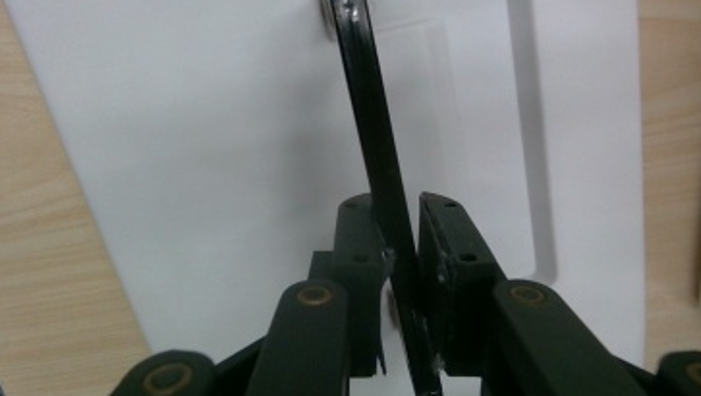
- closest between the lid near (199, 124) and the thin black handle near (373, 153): thin black handle
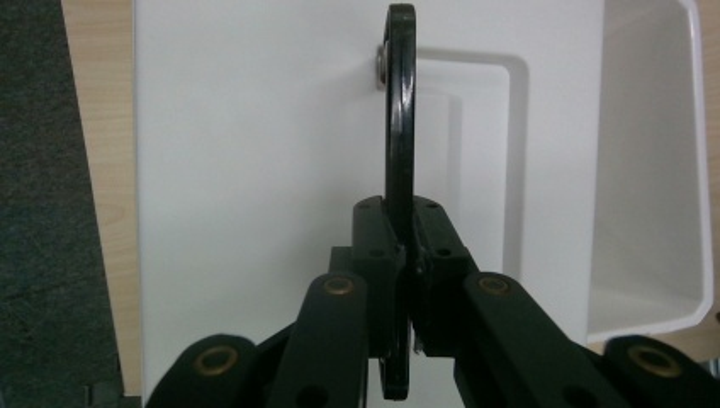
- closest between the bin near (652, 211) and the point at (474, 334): point at (474, 334)
